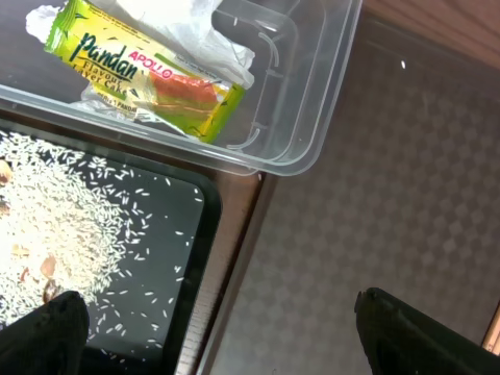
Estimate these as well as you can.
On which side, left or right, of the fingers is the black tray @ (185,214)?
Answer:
left
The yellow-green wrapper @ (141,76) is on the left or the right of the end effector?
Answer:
left
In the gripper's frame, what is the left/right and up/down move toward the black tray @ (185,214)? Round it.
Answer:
0.03m left, then 0.07m down
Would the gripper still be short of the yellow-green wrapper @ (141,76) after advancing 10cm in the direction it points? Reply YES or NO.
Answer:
YES
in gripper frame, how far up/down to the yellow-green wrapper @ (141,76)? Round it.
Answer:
0.04m up
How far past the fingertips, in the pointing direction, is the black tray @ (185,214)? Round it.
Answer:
0.18m
